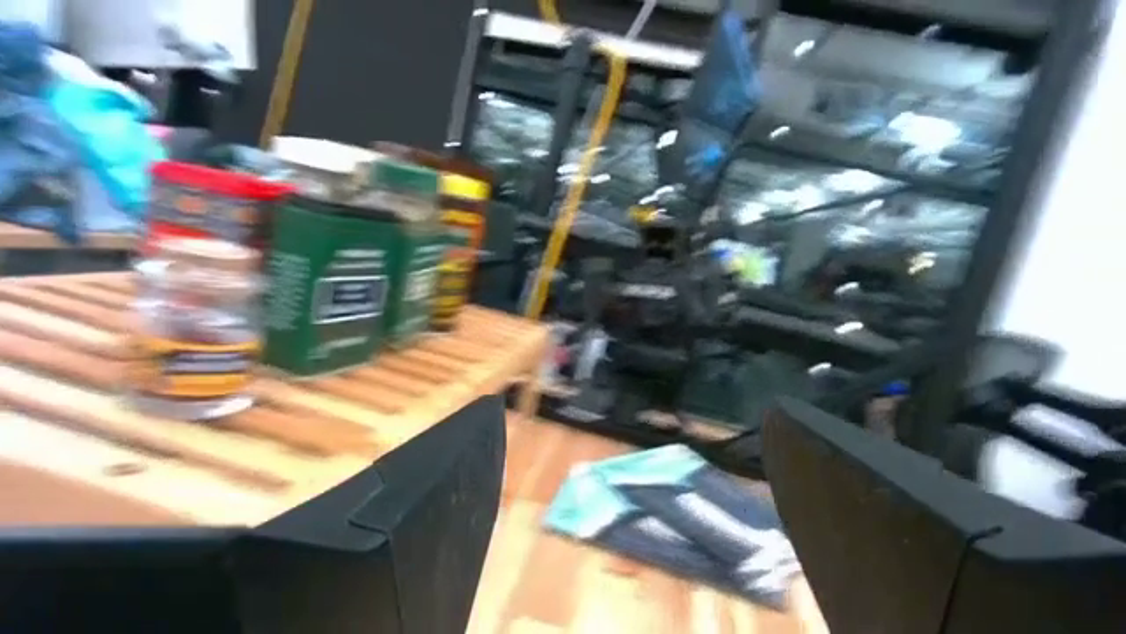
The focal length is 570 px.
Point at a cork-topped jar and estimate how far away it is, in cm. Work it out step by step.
Pixel: (197, 331)
Edges: (187, 417), (206, 240)
Span in the image = √((206 − 187)² + (417 − 240)²) = 178 px
Physical span ≈ 6.2 cm
Distance = focal length × physical span ÷ span in the image = 570 × 6.2 ÷ 178 = 19.9 cm
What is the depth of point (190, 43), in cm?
345.7
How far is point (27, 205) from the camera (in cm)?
100.5
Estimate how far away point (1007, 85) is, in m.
3.426
